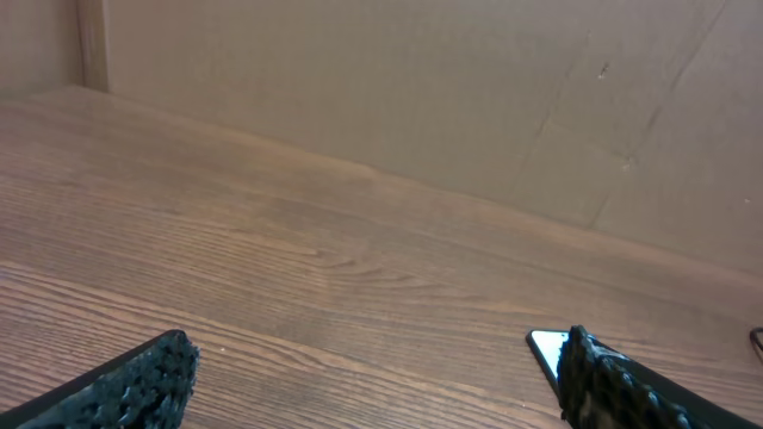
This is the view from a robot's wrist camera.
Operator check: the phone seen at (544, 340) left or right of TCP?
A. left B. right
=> B
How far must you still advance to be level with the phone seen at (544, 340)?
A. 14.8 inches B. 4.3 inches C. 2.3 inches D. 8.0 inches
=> D
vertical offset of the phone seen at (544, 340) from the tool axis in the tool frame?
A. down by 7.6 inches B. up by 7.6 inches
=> A
